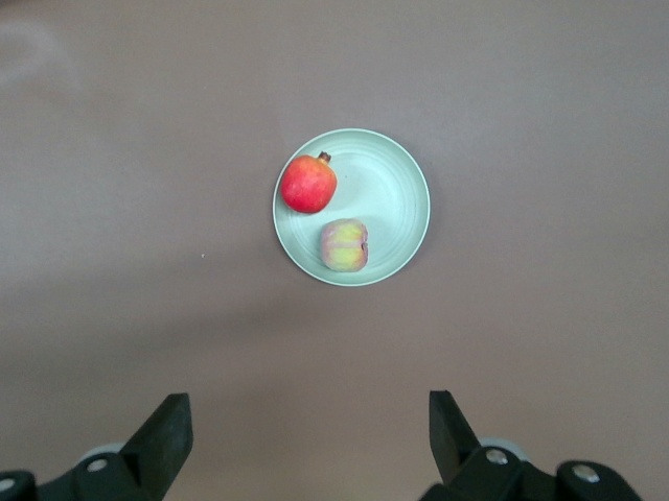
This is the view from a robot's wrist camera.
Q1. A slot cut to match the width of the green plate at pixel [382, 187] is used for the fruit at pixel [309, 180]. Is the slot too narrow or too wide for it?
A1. too wide

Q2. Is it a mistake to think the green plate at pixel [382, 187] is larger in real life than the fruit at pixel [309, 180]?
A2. no

